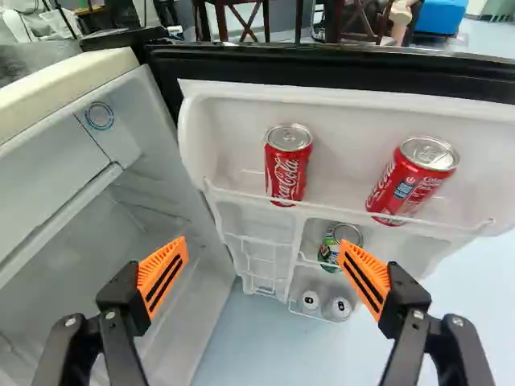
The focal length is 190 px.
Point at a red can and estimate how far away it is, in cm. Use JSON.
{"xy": [424, 161], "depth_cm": 18.4}
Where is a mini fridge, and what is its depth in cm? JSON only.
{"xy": [129, 154], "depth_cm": 33.3}
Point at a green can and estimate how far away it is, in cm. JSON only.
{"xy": [339, 231], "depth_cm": 34.2}
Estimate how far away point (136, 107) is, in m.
0.269
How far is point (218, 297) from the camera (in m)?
0.753
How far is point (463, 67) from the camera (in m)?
0.155
